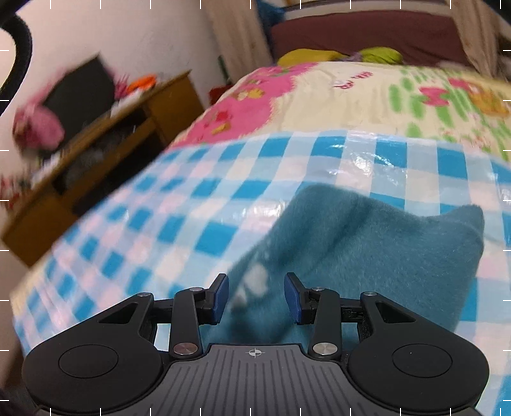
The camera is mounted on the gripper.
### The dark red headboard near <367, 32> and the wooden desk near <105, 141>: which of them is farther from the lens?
the dark red headboard

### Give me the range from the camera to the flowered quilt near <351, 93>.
55.7 cm

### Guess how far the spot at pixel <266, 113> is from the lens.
60.6 cm

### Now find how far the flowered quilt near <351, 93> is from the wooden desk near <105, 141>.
107.3 cm

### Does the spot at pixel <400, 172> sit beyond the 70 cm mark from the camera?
nope

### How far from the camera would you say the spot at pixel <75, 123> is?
94.6 cm

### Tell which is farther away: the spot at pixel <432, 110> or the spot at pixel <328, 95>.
the spot at pixel <328, 95>

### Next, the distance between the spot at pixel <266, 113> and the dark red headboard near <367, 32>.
144.7 cm

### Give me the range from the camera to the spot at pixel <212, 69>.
184.7 cm

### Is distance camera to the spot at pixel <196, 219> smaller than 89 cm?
yep

